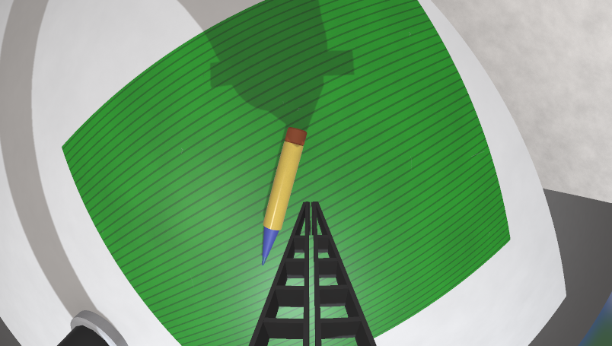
Looking through the camera, the marker seen at (282, 187) is about 18.5 cm away.
Looking through the camera, the spot at (101, 179) is about 18.6 cm away.
Looking through the camera, the spot at (298, 33) is about 18.8 cm away.
Looking through the camera, the spot at (71, 196) is about 18.5 cm away.
